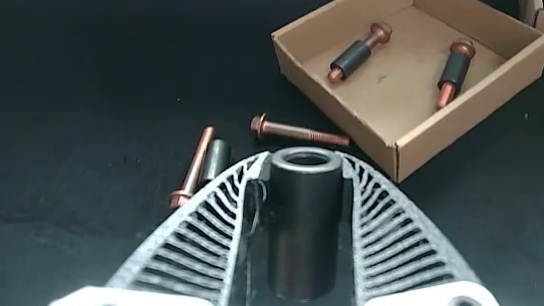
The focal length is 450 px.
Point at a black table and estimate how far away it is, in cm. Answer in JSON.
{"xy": [90, 80], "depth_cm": 42.7}
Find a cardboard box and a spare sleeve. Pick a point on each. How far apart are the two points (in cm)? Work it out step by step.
Cardboard box: at (477, 106), depth ~ 30.9 cm
Spare sleeve: at (214, 159), depth ~ 31.4 cm
Offset in the image plane ~ 18.4 cm
Depth offset = 31.4 - 30.9 = 0.5 cm
Straight-line distance = sqrt(offset in the image plane**2 + depth offset**2) = sqrt(18.4**2 + 0.5**2) = 18.4 cm
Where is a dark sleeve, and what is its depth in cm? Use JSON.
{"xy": [304, 228], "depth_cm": 11.8}
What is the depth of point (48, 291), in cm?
28.2
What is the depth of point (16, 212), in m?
0.33
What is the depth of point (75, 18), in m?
0.51
